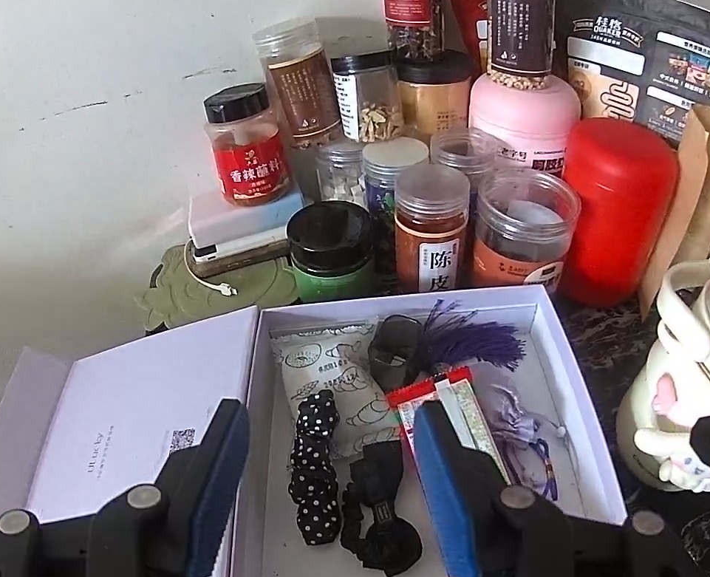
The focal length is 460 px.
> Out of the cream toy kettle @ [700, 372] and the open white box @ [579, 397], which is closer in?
the cream toy kettle
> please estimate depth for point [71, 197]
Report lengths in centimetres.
~42.5cm
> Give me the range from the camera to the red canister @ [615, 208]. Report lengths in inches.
~12.5in
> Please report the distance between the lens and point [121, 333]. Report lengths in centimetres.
~56.3cm
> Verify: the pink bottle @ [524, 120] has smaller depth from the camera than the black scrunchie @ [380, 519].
no
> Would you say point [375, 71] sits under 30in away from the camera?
yes
